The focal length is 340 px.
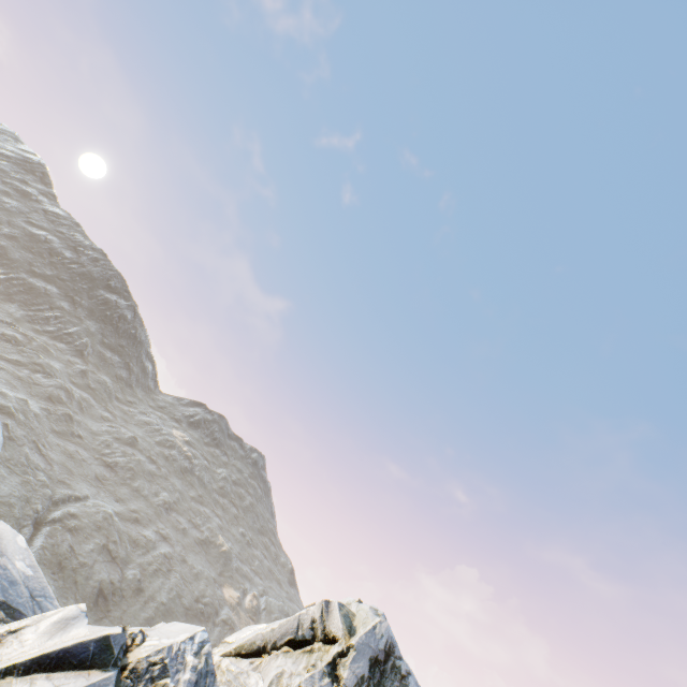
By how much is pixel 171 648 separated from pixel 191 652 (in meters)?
0.38

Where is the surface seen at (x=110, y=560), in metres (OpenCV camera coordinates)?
(-21.00, 19.55, 30.89)

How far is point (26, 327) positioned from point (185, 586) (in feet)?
168

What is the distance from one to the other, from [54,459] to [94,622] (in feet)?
60.7

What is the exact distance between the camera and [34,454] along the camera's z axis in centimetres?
3300

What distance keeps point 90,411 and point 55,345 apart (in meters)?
16.8

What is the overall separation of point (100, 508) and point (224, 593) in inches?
930

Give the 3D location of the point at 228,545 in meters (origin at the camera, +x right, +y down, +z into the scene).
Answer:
(-20.53, 36.01, 61.12)

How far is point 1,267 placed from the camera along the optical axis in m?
61.4

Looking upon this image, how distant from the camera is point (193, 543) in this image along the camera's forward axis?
166 feet

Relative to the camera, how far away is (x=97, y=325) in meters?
76.4

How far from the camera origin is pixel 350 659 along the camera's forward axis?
20.0 feet

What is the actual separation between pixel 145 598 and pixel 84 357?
173ft

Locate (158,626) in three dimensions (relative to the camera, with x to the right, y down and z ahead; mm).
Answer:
(-3877, 5922, 7191)

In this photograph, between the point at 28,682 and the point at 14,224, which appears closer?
the point at 28,682

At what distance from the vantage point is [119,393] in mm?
72500

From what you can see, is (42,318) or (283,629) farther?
(42,318)

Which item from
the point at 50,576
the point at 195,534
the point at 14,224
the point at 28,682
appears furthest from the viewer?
the point at 14,224

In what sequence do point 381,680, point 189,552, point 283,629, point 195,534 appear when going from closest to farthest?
point 381,680 → point 283,629 → point 189,552 → point 195,534

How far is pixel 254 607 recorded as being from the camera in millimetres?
51156

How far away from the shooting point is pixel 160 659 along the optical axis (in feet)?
18.9

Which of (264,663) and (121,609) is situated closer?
(264,663)

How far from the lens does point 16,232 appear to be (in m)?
68.2
